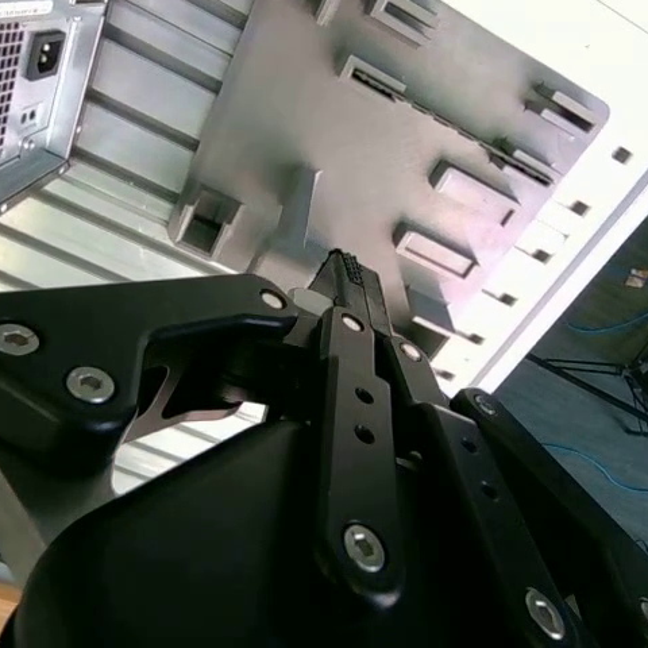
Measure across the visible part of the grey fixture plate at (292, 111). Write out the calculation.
True span ≈ 21.6 cm
Opposite edges: (223, 90), (535, 214)
Apparent span = √((535 - 223)² + (214 - 90)²) = 336 px
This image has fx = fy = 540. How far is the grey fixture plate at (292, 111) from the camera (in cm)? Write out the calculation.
Distance from the camera = focal length × true span / apparent span = 540 × 21.6 / 336 = 34.7 cm
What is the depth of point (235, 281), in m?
0.119
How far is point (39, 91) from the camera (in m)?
0.299
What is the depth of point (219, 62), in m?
0.320
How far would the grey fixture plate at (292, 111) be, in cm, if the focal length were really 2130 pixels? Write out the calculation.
Distance from the camera = focal length × true span / apparent span = 2130 × 21.6 / 336 = 136.9 cm
